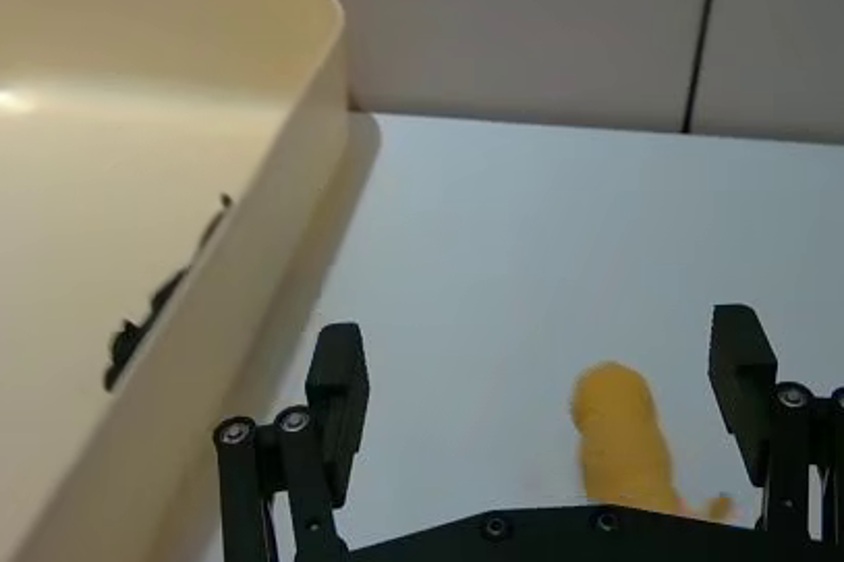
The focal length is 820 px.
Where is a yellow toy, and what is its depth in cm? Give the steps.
Pixel: (625, 442)
Edges: (587, 494), (665, 438)
Span in the image = sqrt((665 - 587)^2 + (494 - 438)^2) = 96 px
True span ≈ 2.8 cm
Distance = focal length * true span / span in the image = 820 * 2.8 / 96 = 23.9 cm
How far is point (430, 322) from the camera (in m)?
0.339
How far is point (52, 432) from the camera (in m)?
0.296
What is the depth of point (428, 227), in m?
0.383
